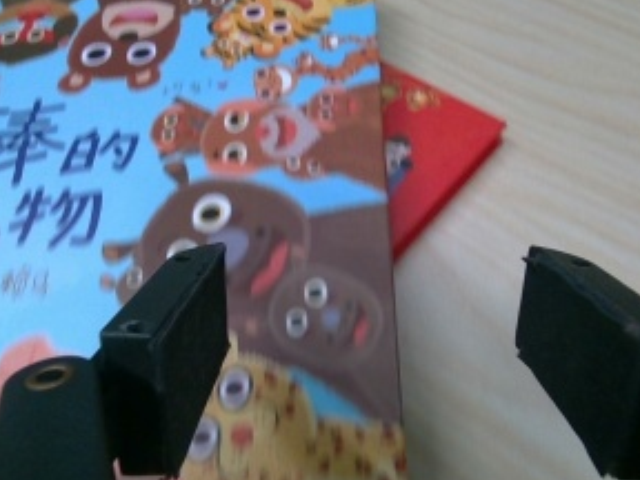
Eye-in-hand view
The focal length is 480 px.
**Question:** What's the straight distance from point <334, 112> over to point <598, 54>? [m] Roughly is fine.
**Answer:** 0.13

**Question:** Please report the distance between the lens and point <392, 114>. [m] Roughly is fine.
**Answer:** 0.19

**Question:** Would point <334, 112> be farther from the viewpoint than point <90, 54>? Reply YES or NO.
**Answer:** NO

